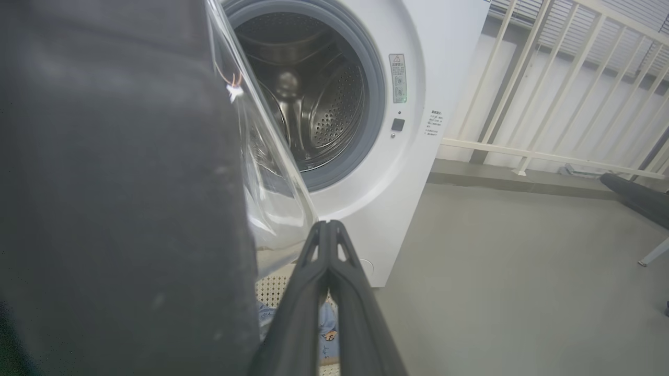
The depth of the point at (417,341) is 0.59 meters.
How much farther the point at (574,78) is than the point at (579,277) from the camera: 0.32 meters.
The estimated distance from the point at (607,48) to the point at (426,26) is 1.44 meters.
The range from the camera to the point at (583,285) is 0.84 meters.
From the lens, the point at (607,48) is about 1.14 meters away.
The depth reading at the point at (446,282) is 0.77 meters.
